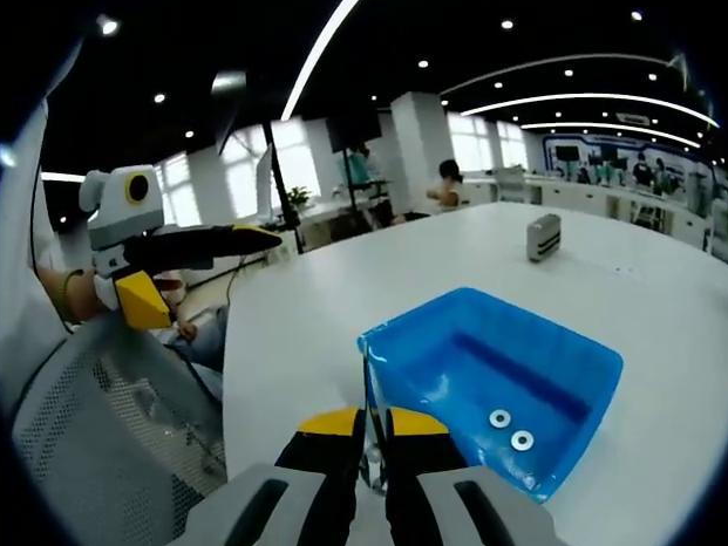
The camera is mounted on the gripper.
The point at (545, 449) is how far from the camera in cm? A rough figure will do. 10 centimetres
The blue container seen at (462, 340) closer than the point at (368, 210)? Write 1 for yes and 0 for no. 1
What distance is the point at (494, 107) from the camera at in cm? A rough figure will do. 384 centimetres
What is the true 3D distance from the point at (580, 302) to the blue container seen at (462, 340) in cm? A rough figure will do. 18 centimetres
I'd like the distance from the camera to the point at (580, 302). Use cm. A rough figure will do. 23 centimetres
Between the point at (465, 292) and the point at (443, 308), what's the distance in cm? A rough figure will do. 3 centimetres
Looking at this photo, would you say the point at (498, 407) is nearer to the camera than the point at (465, 292)? Write 1 for yes and 0 for no. 1
